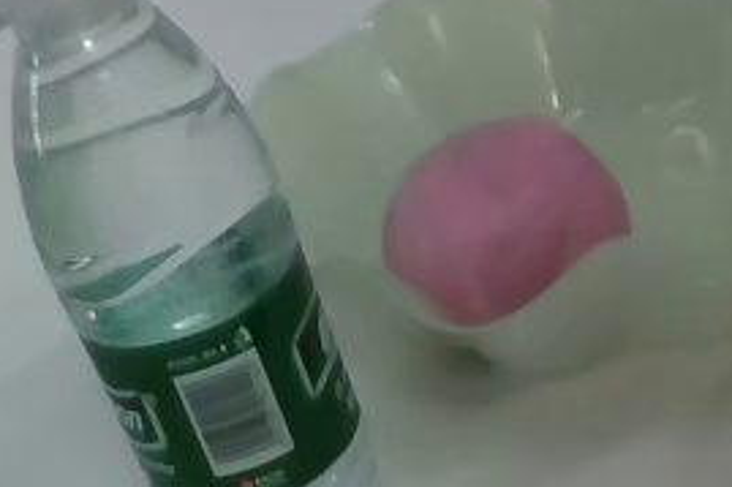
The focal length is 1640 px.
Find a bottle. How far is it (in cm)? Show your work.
Pixel: (156, 210)
Edges: (54, 282), (275, 184)
Apparent span = sqrt((275 - 54)^2 + (282 - 184)^2) = 242 px
Actual span: about 5.6 cm
Distance = focal length * actual span / apparent span = 1640 * 5.6 / 242 = 38.0 cm
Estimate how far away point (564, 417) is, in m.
0.440
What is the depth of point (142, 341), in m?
0.383
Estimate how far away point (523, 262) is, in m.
0.432
